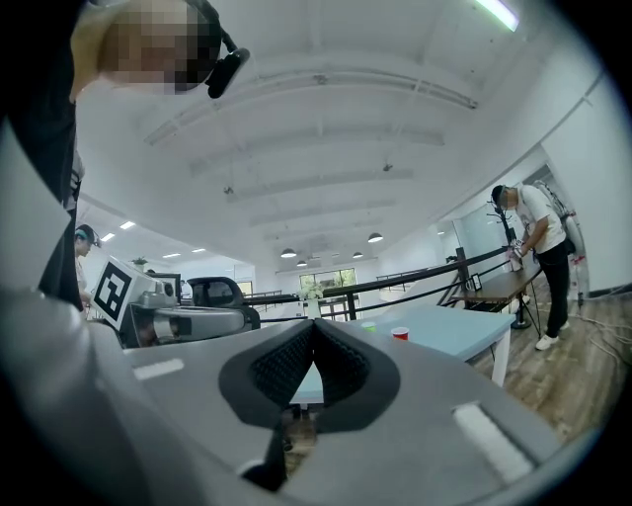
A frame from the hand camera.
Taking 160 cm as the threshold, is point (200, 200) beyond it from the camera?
yes

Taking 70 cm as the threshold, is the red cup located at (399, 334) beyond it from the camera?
no

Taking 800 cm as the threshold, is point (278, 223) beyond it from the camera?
no

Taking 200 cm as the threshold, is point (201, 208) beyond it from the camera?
yes

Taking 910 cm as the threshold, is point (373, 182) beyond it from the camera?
no

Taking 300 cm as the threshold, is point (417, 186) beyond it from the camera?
yes

